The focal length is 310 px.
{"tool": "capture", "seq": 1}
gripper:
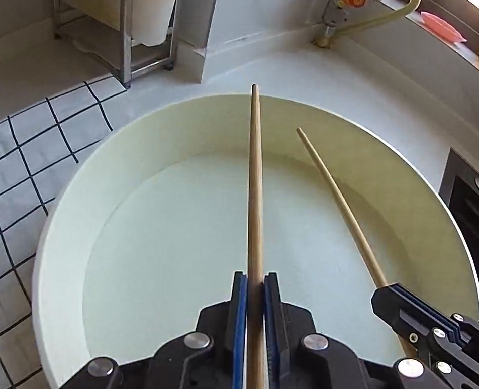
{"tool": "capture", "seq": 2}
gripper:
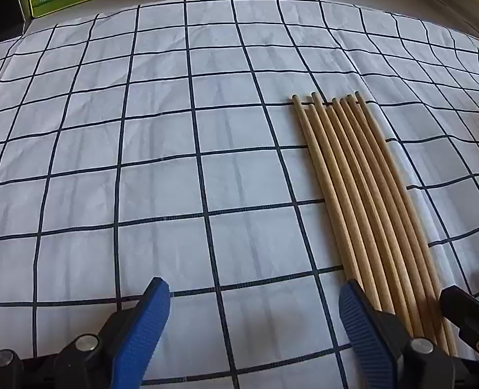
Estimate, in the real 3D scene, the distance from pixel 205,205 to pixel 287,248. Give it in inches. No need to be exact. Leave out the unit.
2
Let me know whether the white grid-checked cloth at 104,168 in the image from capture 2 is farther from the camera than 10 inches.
No.
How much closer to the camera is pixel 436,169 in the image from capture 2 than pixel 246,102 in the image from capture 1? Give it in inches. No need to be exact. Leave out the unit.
2
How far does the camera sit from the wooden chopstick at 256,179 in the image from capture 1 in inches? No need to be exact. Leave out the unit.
6
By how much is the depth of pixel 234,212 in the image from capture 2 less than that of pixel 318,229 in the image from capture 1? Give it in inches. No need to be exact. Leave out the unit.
3
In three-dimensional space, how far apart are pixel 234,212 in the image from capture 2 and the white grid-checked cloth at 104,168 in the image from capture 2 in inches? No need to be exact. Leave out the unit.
3
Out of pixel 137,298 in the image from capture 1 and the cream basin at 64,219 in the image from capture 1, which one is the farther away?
pixel 137,298 in the image from capture 1
